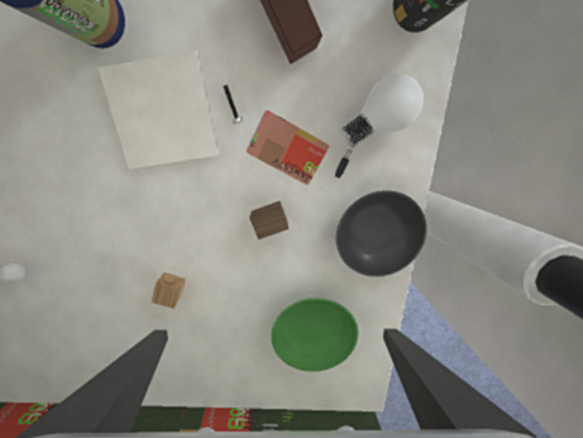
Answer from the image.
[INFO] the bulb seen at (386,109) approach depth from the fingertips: 207 millimeters
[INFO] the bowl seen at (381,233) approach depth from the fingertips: 251 millimeters
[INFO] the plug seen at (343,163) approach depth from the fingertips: 247 millimeters
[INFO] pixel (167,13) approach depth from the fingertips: 260 millimeters
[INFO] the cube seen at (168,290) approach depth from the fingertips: 224 millimeters
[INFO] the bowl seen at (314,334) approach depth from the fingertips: 248 millimeters
